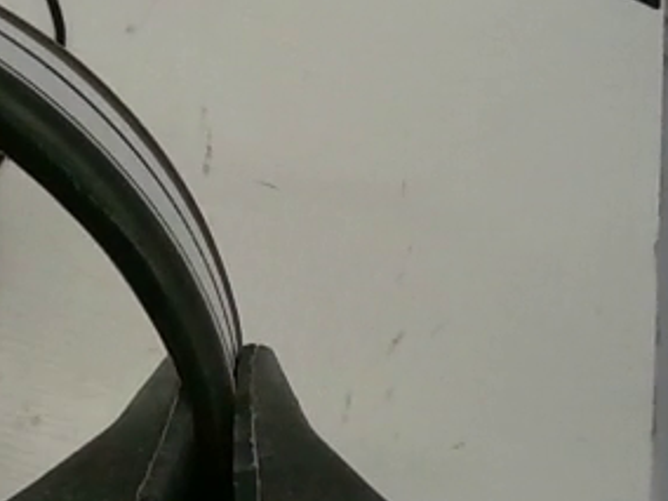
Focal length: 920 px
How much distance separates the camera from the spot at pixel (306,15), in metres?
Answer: Close to 0.475 m.
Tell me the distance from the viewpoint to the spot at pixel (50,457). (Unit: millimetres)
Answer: 366 mm, roughly.
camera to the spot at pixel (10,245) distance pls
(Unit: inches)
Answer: It's 14.9 in away.
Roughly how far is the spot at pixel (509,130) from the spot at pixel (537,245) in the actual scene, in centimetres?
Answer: I get 6.6 cm.
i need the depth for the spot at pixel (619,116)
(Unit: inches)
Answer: Its depth is about 22.2 in.
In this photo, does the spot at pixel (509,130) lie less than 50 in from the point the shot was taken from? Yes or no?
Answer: Yes
